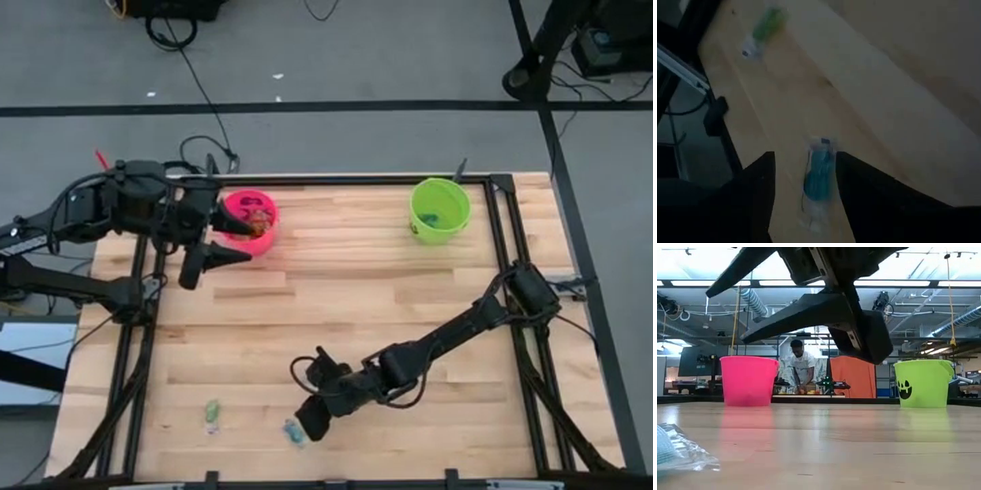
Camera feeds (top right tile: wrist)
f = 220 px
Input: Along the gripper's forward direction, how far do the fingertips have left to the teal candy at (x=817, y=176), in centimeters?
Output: I'd say 6 cm.
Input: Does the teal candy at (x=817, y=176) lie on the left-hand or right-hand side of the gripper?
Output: Right for the teal candy at (x=817, y=176).
